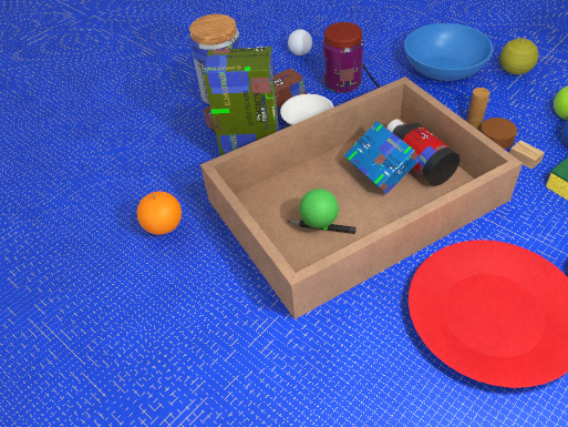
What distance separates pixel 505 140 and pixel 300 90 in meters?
0.370

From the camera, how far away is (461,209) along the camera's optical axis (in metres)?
0.779

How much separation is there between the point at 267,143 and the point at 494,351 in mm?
431

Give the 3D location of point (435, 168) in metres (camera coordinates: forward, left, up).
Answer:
(0.835, -0.225, 0.067)

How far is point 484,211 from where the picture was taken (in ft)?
2.696

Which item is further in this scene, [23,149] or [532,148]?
[23,149]

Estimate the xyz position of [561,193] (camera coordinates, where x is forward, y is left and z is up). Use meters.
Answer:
(0.838, -0.415, 0.030)

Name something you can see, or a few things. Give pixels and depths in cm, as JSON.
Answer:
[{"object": "jar", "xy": [342, 57], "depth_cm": 99.3}, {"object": "bowl", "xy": [447, 51], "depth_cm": 111.1}]

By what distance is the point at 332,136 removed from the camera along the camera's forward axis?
0.926m

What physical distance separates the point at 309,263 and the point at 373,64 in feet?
1.655

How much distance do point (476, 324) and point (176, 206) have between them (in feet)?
1.448

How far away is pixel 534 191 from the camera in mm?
854

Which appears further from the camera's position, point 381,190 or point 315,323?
point 381,190

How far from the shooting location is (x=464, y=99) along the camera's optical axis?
101.8 cm

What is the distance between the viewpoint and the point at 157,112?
1053 millimetres

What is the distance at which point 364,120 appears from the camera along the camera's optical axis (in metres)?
0.942

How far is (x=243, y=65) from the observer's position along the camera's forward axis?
2.714 ft
